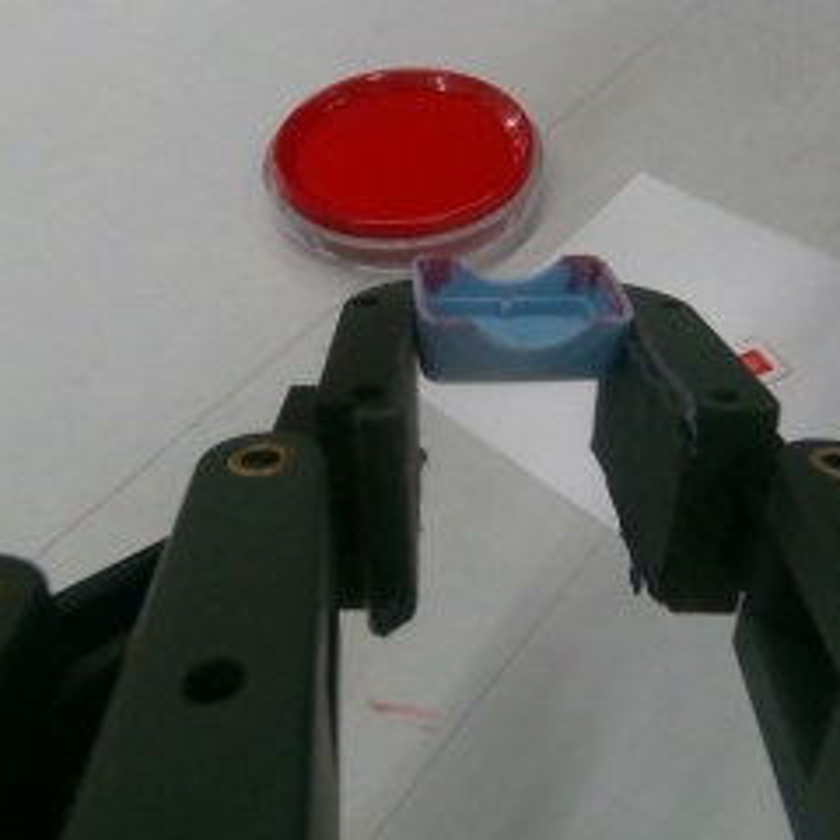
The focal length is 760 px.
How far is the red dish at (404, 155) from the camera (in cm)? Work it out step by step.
Actual span ≈ 7.4 cm
Edge pixels: (271, 168), (537, 168)
Apparent span = 537 − 271 = 266 px
Distance from the camera = focal length × actual span / apparent span = 760 × 7.4 / 266 = 21.1 cm
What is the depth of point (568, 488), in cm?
16.7
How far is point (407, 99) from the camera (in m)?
0.234
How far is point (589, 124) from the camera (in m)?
0.245
